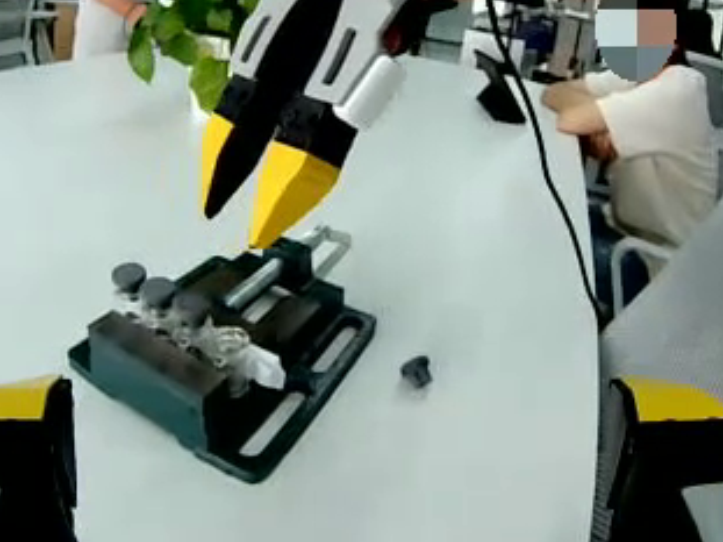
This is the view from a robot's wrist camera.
### Judging from the image, how far is the point at (208, 143) from the point at (308, 410), in cm? Number only.
15

### The point at (308, 410) — depth, in cm? Number only.
26

### I'm trying to figure out if the point at (294, 350) or the point at (98, 1) is closer to the camera. Which?
point at (294, 350)

### how far apart the point at (535, 257) and the point at (545, 384)
I need it in cm. Number only.
18

### Which one is less deep in the scene, the point at (545, 384) or the point at (454, 487)?
point at (454, 487)

